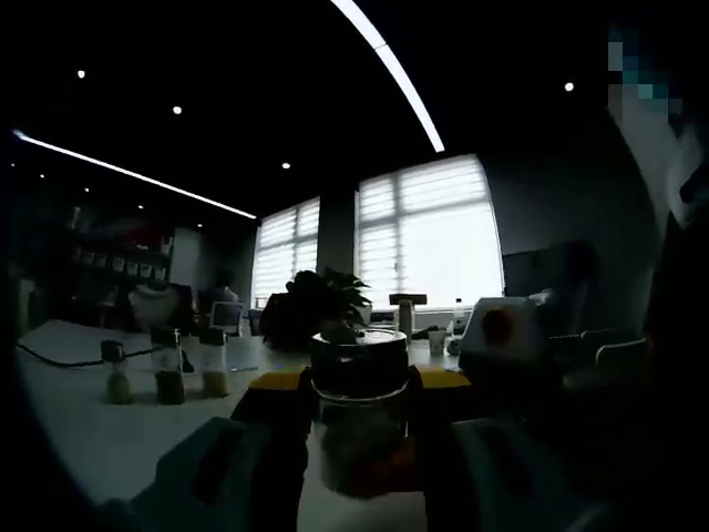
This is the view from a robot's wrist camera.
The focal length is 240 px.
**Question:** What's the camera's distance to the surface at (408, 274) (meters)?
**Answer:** Depth: 2.583 m.

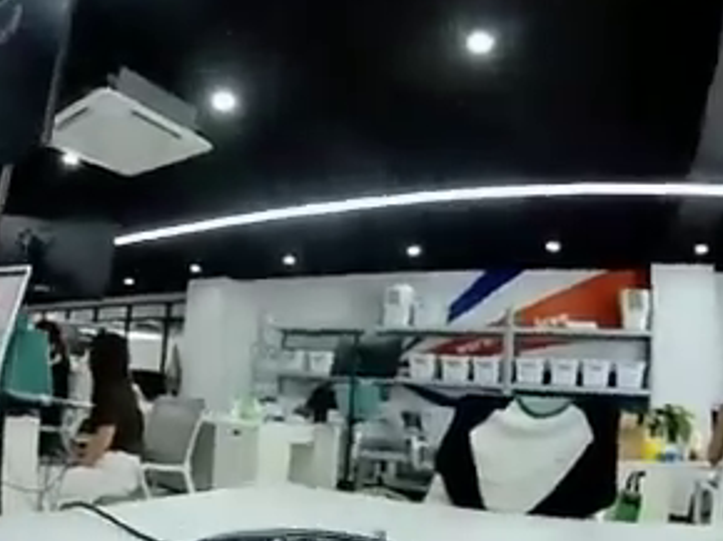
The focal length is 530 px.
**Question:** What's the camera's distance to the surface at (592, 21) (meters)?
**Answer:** Depth: 2.468 m.

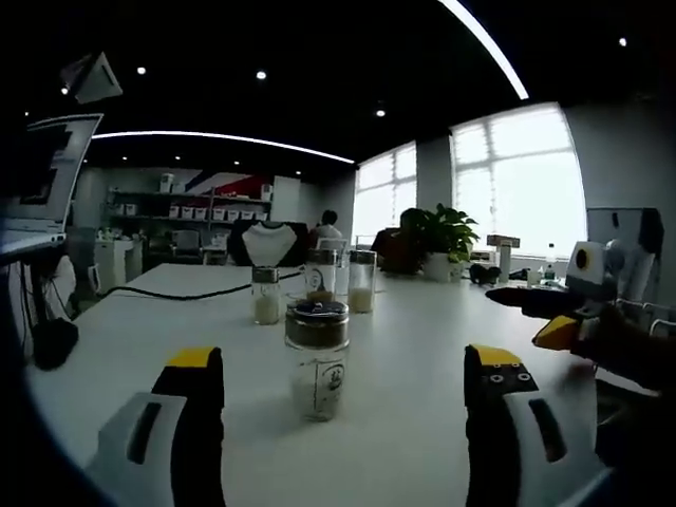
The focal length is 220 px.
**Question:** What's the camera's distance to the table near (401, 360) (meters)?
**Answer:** Depth: 0.237 m.

